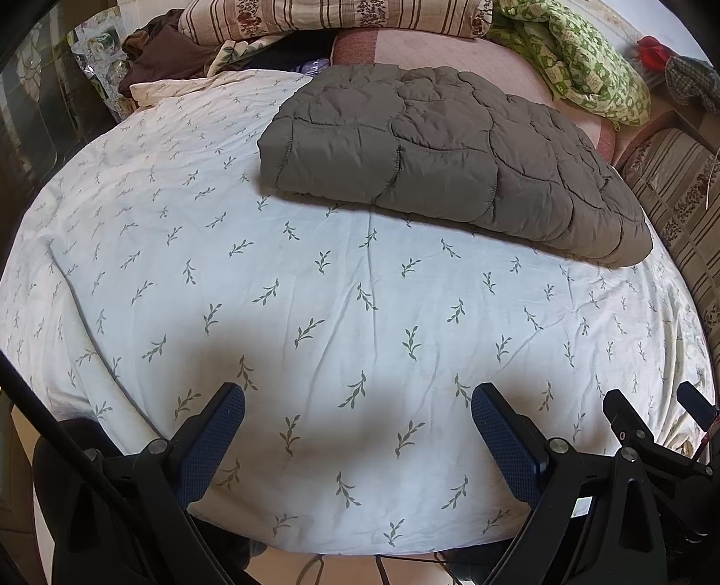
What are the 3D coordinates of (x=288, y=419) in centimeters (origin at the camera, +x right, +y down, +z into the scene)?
(-4.9, 8.6, 17.6)

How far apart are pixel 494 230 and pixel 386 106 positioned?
179 mm

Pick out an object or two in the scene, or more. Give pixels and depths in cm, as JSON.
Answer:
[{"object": "grey-brown quilted garment", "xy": [444, 156], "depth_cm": 23.7}]

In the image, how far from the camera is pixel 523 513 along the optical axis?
144 mm

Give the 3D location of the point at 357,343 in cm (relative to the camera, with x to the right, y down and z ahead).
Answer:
(-0.2, 3.8, 21.1)

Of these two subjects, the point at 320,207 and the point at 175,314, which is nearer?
the point at 175,314

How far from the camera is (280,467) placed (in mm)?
159

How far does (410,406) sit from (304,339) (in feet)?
0.303

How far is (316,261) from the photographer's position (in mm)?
256

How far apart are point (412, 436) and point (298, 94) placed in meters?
0.376

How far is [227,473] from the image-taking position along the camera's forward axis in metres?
0.152

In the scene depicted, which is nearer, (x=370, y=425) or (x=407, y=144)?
(x=370, y=425)

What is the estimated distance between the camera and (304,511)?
0.481 feet

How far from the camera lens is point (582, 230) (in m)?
0.251

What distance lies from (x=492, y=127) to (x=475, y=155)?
5.8cm

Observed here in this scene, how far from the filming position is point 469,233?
0.302 m

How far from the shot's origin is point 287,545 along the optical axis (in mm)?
135

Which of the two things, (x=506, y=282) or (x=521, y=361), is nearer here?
(x=521, y=361)
